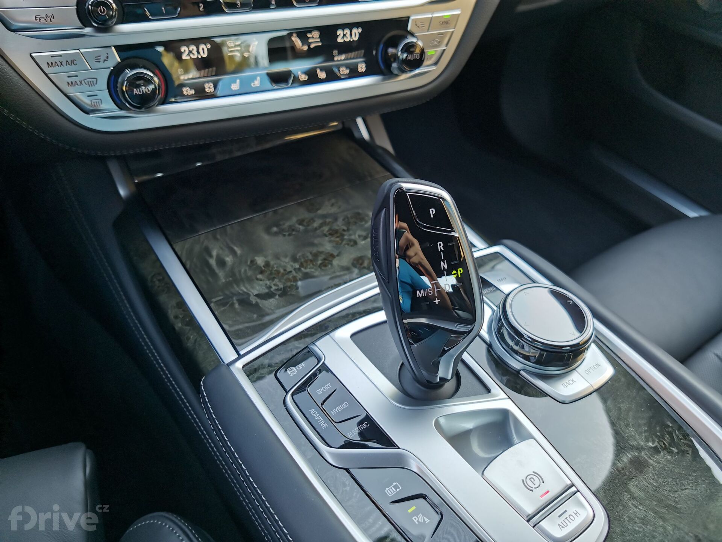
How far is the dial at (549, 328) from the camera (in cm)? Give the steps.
Endpoints: (492, 328), (593, 328)
Real span ≈ 5.9 cm
Span in the image = 593 - 492 = 101 px
Focal length ≈ 540 px
Depth = focal length * real span / span in the image = 540 * 5.9 / 101 = 31.5 cm
